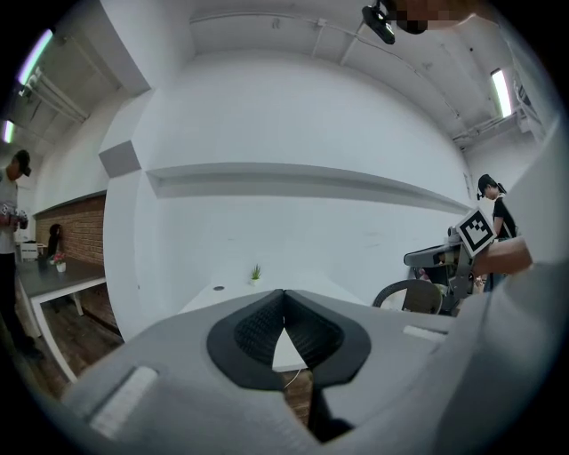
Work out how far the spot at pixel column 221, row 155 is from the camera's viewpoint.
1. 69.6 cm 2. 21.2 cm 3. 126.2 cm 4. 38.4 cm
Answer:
1. 69.6 cm
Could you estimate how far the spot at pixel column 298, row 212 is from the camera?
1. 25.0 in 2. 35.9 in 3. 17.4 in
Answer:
2. 35.9 in
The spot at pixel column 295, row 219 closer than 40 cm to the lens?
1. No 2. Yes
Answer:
1. No
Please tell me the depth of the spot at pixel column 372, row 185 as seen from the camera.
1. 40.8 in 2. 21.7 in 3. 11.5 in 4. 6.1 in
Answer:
1. 40.8 in
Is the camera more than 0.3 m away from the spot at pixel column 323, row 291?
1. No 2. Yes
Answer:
2. Yes
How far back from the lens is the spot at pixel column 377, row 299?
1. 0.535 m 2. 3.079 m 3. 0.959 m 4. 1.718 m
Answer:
3. 0.959 m
